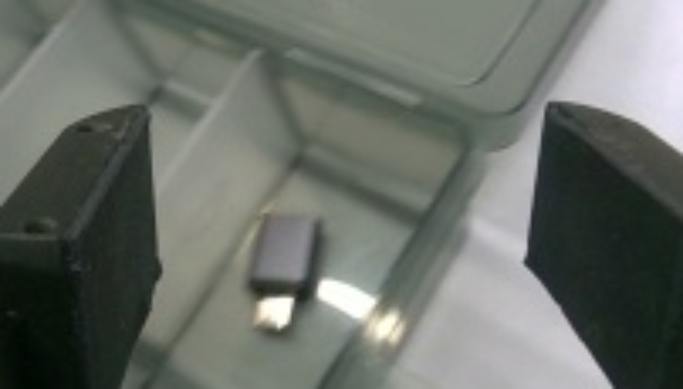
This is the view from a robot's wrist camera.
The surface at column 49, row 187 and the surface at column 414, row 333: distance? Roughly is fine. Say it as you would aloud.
ten centimetres
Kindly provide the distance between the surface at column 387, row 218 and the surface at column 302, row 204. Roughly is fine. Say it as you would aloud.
two centimetres
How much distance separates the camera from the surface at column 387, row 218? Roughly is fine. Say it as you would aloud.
seventeen centimetres
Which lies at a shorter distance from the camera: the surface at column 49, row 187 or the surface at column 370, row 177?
the surface at column 49, row 187
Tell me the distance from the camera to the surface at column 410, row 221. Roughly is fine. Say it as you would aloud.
seventeen centimetres
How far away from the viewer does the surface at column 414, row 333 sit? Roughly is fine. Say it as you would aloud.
sixteen centimetres
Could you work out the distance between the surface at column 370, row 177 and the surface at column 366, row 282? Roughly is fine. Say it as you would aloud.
three centimetres
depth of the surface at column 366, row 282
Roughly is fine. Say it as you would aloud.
seventeen centimetres
